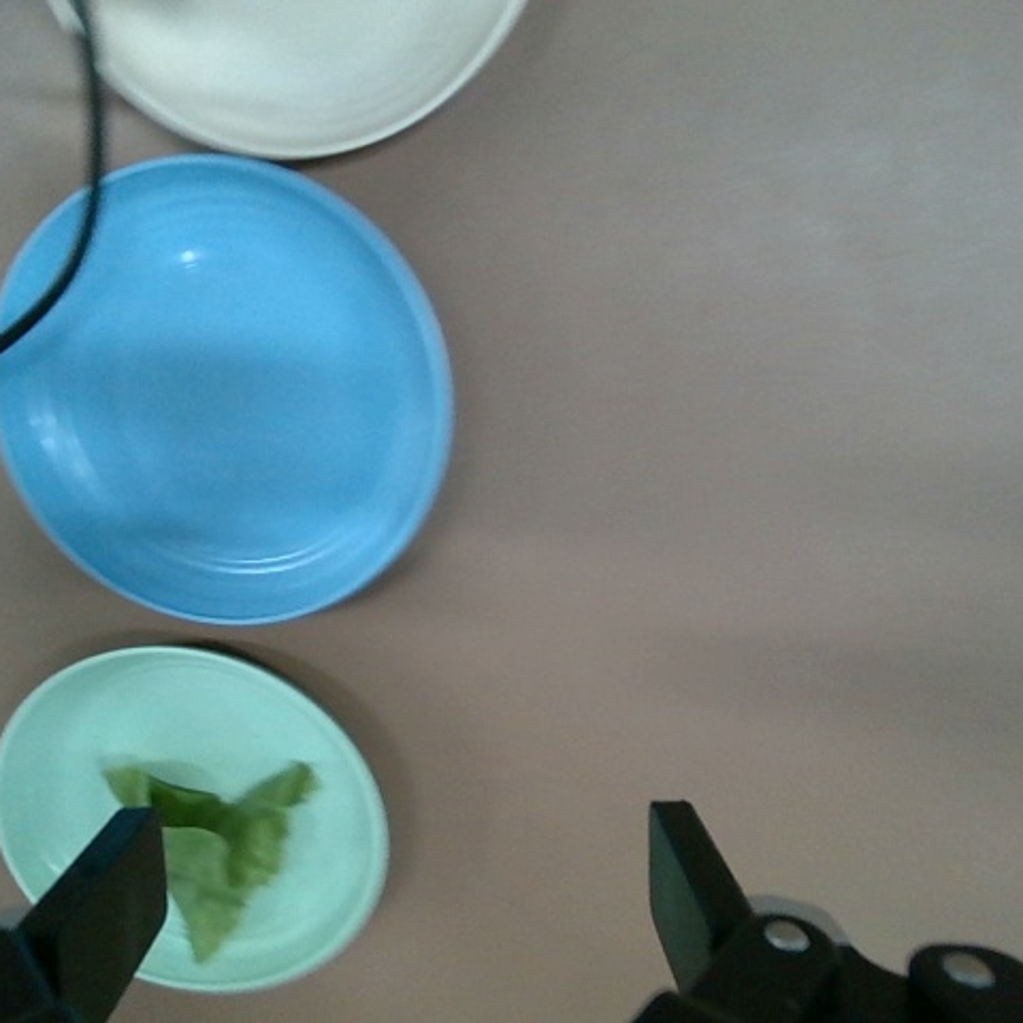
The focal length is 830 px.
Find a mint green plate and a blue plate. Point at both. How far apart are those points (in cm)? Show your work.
Mint green plate: pixel (214, 723), depth ~ 40.5 cm
Blue plate: pixel (224, 420), depth ~ 36.4 cm
Offset in the image plane ~ 14.5 cm
Depth offset = 40.5 - 36.4 = 4.1 cm
Distance = sqrt(offset in the image plane**2 + depth offset**2) = sqrt(14.5**2 + 4.1**2) = 15.1 cm
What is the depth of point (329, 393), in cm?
35.5
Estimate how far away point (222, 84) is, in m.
0.32
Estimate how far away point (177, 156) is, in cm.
32.4
